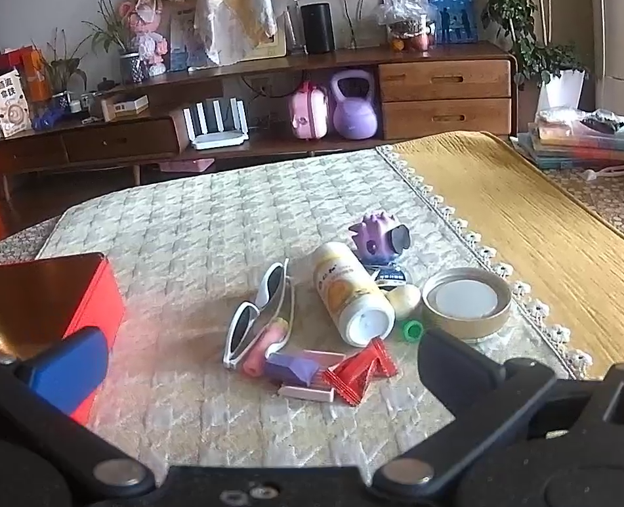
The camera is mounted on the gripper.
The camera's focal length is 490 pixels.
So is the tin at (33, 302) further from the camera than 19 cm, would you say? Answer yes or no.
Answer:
yes
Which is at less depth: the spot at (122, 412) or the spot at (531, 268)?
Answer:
the spot at (122, 412)
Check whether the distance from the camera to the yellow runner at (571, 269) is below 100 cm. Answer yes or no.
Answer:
yes
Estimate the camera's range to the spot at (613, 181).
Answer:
59.8 cm
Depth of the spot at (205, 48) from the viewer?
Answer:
198.7 cm
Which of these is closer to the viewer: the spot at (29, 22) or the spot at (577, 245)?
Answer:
the spot at (577, 245)
